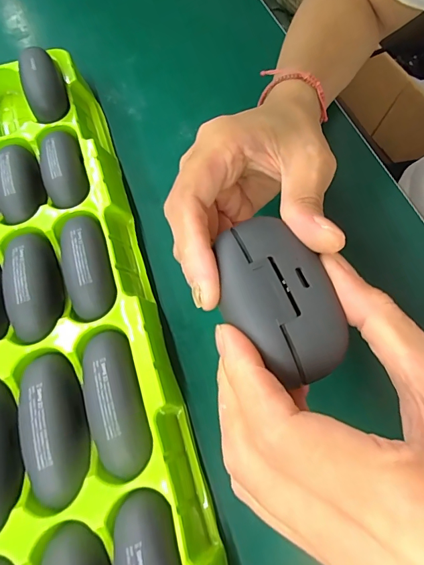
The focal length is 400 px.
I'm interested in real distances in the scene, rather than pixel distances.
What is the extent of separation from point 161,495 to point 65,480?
0.142 feet

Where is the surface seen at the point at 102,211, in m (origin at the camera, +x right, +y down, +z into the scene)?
(-0.067, -0.045, 0.241)

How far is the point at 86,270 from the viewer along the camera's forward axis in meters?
0.221

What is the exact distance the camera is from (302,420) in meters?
0.124

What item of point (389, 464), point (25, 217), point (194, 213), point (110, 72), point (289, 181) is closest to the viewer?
point (389, 464)

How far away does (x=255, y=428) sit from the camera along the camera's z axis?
0.423 feet

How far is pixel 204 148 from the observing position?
0.555ft

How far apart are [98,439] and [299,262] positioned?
13.0 centimetres

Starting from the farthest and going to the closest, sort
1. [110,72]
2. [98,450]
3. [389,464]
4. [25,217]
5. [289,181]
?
[110,72], [25,217], [98,450], [289,181], [389,464]

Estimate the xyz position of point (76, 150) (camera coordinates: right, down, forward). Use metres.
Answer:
(-0.092, -0.092, 0.264)

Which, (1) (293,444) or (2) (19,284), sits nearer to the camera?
(1) (293,444)

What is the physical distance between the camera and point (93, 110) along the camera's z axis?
30.0 cm

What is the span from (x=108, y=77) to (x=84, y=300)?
0.694 feet

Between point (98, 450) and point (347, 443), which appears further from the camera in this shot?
point (98, 450)

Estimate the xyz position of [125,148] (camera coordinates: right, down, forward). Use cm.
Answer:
(-6.7, -10.5, 29.7)

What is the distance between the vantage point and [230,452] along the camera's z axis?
0.141 meters

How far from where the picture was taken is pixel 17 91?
312 mm

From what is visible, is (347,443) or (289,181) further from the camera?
(289,181)

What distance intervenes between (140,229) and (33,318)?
0.087 metres

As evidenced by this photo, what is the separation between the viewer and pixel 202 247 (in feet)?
0.519

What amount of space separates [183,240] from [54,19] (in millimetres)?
344

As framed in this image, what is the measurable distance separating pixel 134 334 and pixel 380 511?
13.9 cm

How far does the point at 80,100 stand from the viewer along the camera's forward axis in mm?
292
